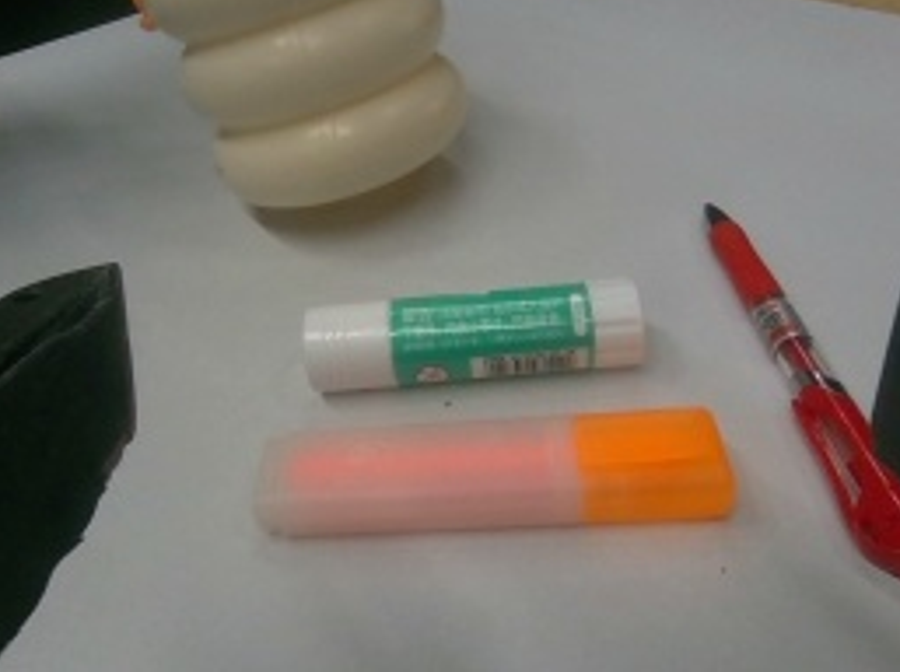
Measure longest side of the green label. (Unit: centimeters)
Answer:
5.5 cm
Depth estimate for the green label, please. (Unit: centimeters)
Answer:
21.2 cm
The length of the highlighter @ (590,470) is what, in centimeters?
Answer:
11.3 cm
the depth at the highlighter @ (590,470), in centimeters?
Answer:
17.8 cm
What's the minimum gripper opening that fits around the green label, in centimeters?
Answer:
2.3 cm
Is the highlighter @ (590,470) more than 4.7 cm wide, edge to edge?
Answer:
no
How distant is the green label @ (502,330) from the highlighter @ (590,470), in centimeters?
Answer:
4.8 cm
